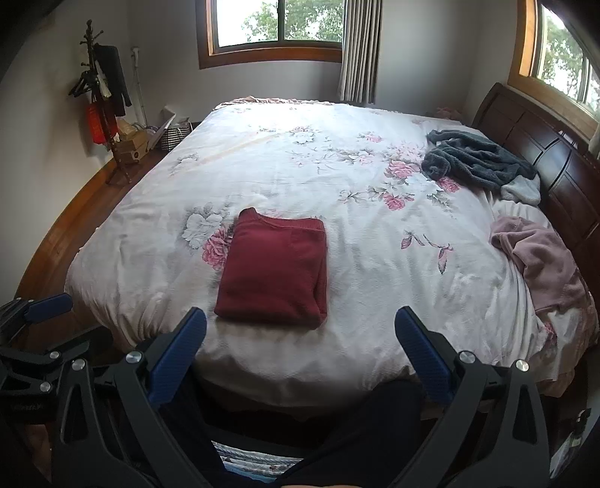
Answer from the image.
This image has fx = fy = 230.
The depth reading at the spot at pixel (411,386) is 34.6 centimeters.
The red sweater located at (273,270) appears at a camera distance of 49.3 centimeters.
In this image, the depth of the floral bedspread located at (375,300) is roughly 49.1 centimeters.
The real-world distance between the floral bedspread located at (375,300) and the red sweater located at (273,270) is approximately 23.9 centimeters.
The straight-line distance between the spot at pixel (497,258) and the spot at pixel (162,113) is 292.6 centimeters.
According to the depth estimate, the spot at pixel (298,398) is 39.9 centimeters from the camera.
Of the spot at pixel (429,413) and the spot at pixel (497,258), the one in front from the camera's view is the spot at pixel (429,413).
